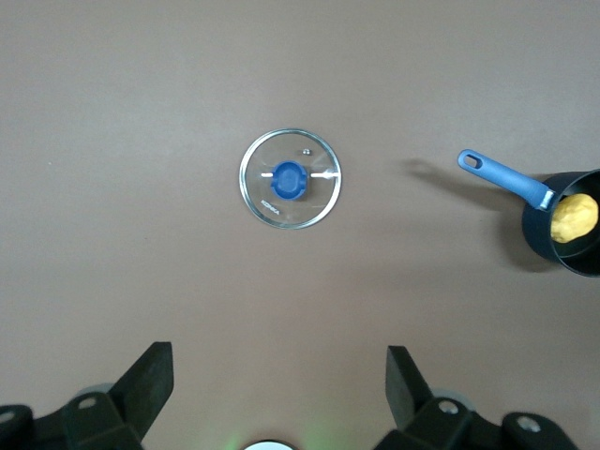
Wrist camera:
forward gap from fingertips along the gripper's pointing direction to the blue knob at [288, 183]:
42 centimetres
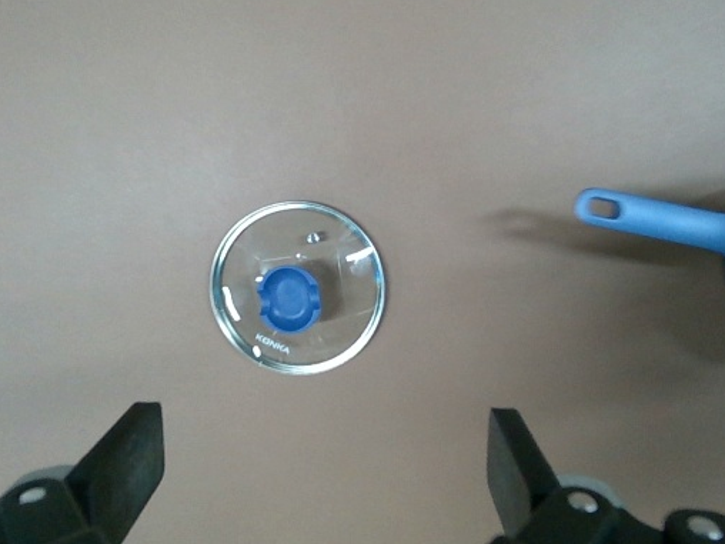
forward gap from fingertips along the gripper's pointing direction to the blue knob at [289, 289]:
33 centimetres
